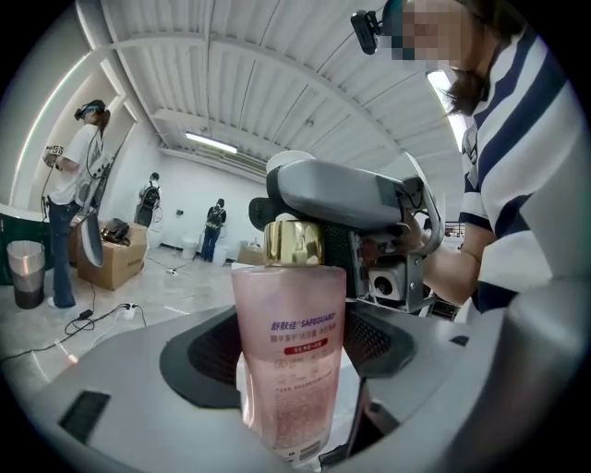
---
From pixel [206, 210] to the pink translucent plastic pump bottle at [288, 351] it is 4.21 meters.
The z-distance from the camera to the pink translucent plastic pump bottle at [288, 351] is 0.06 meters.
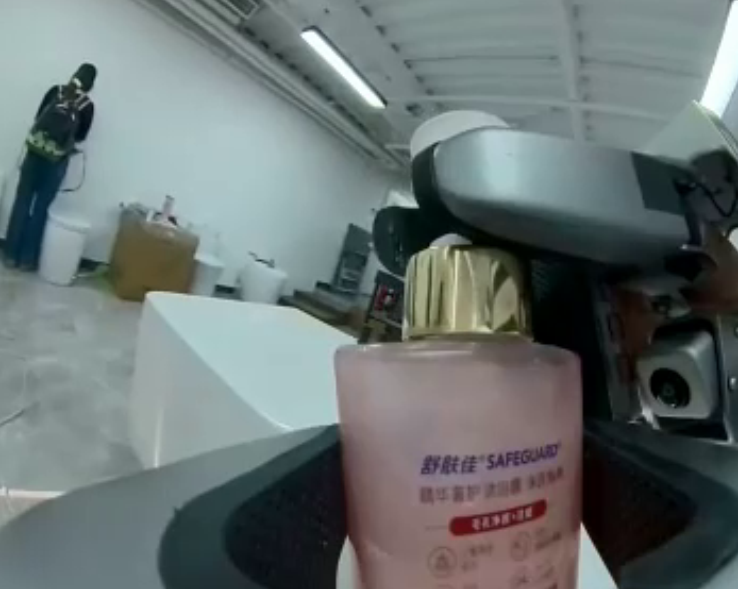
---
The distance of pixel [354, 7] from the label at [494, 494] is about 3.17 meters.
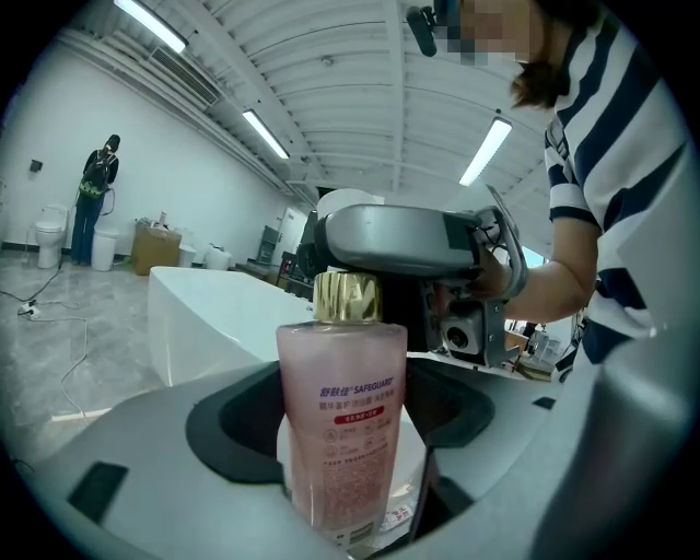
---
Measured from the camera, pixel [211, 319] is 0.40 meters away.
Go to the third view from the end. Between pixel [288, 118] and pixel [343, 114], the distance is 0.89 meters.
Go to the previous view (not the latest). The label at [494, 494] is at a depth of 0.06 meters.
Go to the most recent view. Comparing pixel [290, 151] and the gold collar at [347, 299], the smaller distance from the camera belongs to the gold collar at [347, 299].
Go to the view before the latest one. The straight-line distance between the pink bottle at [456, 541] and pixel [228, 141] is 4.08 meters.
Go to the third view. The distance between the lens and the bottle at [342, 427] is 0.06 meters.
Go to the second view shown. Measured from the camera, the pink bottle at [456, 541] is 0.06 meters away.
